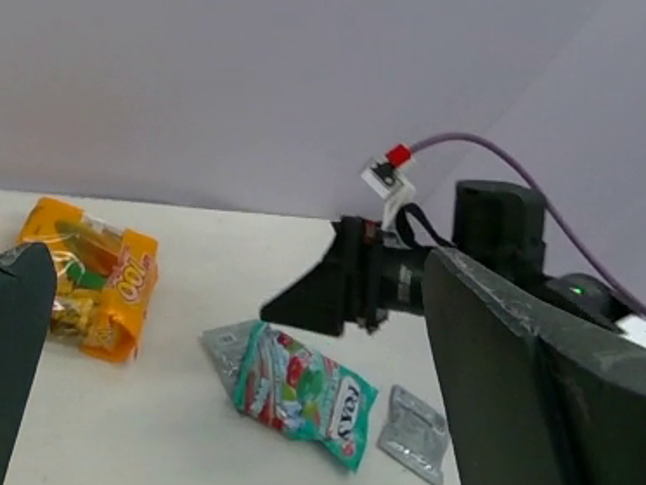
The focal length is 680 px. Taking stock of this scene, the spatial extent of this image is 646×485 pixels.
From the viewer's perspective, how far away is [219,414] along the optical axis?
0.746 metres

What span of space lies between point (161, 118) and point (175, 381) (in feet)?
1.003

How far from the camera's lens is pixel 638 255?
2.906 ft

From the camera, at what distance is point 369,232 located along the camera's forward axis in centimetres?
57.9

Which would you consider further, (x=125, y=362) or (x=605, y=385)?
(x=125, y=362)

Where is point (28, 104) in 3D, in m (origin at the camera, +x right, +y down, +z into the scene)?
(-0.320, -0.149, 0.704)

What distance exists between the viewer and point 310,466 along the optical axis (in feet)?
2.518

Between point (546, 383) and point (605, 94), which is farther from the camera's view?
point (605, 94)

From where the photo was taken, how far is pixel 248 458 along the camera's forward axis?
73.3 centimetres

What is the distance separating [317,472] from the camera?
76.9 centimetres

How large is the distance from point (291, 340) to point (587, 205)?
17.20 inches

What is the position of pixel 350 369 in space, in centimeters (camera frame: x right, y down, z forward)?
(3.2, 15.6, 86.3)

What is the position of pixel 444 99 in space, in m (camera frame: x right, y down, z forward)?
(0.171, -0.204, 0.972)

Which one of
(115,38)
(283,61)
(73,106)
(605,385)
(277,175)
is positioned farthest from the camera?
(277,175)

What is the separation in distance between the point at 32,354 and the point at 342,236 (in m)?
0.442

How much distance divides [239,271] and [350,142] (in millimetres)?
241

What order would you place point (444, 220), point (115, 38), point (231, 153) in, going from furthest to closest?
point (444, 220) > point (231, 153) > point (115, 38)

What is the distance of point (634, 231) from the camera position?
2.911 feet

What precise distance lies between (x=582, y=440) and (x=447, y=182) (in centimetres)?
106.9

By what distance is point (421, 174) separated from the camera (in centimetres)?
109.7

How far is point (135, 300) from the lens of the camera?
0.705m

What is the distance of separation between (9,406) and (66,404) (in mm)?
582
